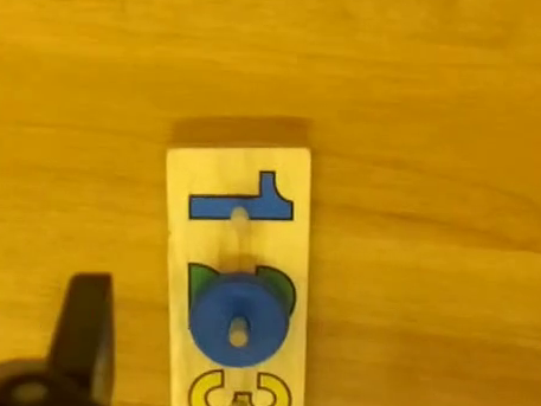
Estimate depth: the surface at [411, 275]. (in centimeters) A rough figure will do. 35cm
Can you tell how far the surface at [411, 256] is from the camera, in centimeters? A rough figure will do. 34cm
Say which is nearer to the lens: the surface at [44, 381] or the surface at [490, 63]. the surface at [44, 381]
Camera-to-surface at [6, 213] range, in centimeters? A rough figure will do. 33cm
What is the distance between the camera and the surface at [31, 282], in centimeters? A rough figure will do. 34cm
